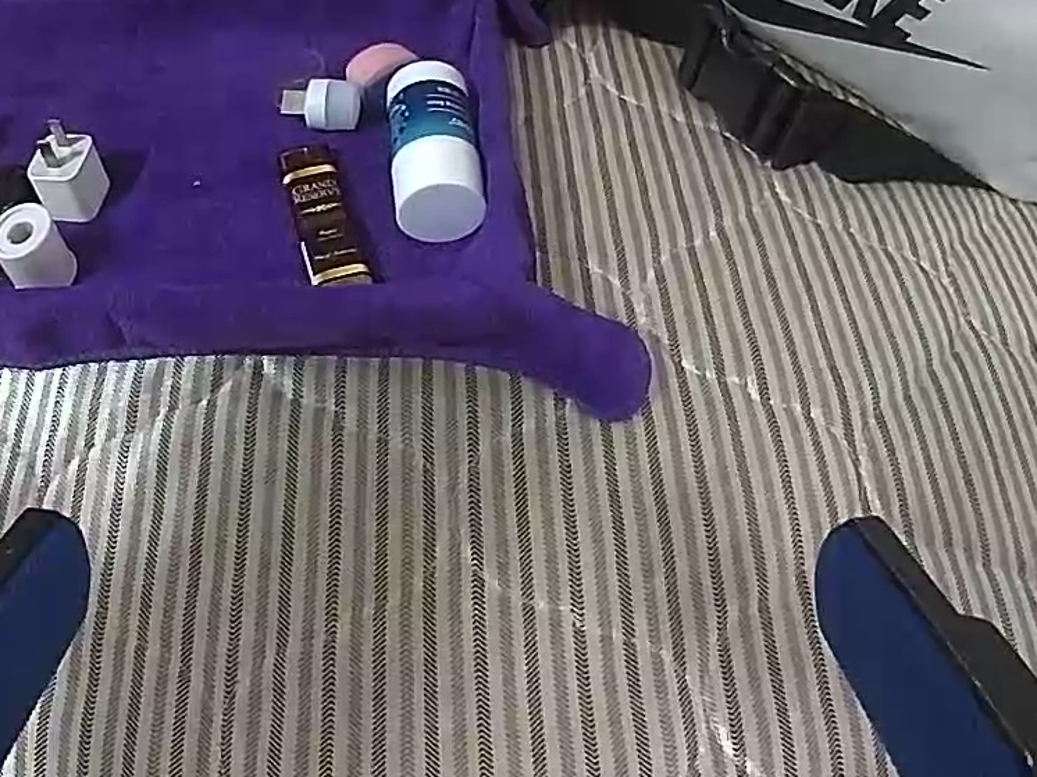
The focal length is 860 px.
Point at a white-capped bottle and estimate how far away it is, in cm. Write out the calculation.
Pixel: (433, 149)
Edge pixels: (391, 153), (477, 145)
Size in pixels = sqrt((477 - 391)^2 + (153 - 145)^2) = 86 px
True size ≈ 3.4 cm
Depth = focal length * true size / size in pixels = 860 * 3.4 / 86 = 34.0 cm
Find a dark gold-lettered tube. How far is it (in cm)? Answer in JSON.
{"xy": [321, 216], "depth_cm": 34.3}
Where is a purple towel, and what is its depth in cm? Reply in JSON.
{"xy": [214, 323], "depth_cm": 29.6}
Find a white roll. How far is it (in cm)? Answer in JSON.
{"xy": [31, 248], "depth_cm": 30.7}
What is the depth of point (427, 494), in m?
0.29
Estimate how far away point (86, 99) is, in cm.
40.3
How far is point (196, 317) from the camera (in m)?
0.29
